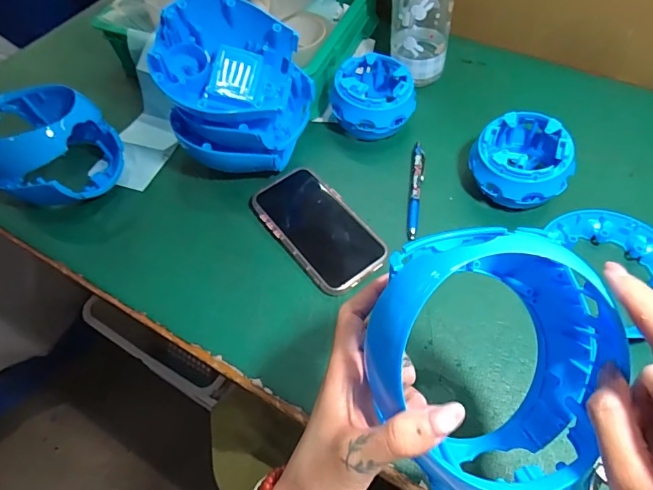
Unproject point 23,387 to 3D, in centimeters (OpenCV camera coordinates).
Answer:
(-84.2, 39.7, 127.6)

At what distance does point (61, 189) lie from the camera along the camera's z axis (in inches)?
19.45

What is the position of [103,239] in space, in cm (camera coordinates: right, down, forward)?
(-25.0, -0.6, 50.8)

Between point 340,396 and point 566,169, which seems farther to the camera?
point 566,169

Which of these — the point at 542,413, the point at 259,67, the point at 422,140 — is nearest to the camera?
the point at 542,413

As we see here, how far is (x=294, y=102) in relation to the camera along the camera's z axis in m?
0.505

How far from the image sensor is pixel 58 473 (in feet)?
4.063

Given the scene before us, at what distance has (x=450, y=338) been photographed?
0.410 m

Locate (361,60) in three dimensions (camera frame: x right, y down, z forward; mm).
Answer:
(44, -231, 544)

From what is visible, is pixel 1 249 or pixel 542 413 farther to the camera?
pixel 1 249

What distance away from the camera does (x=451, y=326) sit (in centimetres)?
41.6

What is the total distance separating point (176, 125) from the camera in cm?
50.2

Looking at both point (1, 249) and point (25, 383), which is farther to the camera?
point (25, 383)

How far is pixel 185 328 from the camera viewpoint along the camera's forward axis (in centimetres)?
44.6

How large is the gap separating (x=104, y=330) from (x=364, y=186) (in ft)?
2.163

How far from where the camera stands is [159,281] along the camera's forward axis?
0.477 meters

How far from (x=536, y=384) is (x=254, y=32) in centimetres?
43.4

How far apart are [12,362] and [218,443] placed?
726 millimetres

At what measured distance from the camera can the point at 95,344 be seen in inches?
49.52

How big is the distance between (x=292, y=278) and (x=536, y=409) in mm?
255

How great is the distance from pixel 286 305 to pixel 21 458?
4.032 feet

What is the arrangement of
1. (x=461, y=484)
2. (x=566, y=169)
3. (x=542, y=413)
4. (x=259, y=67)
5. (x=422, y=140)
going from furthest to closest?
(x=422, y=140) → (x=259, y=67) → (x=566, y=169) → (x=542, y=413) → (x=461, y=484)

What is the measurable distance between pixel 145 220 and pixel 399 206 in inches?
11.67
